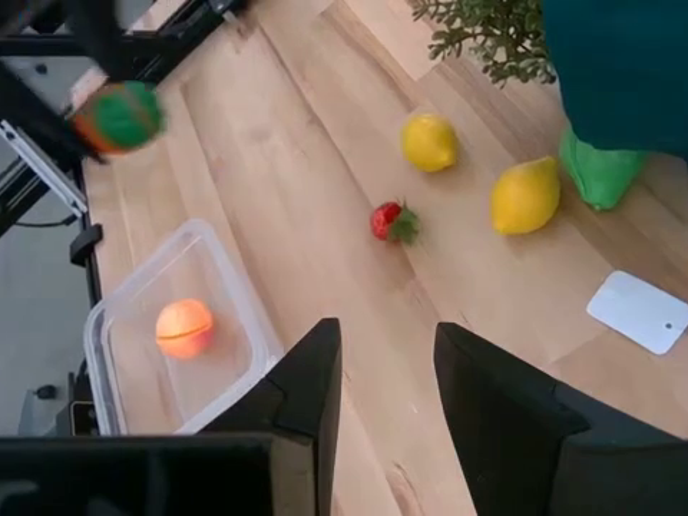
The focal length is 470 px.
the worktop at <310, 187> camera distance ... 44.8 cm
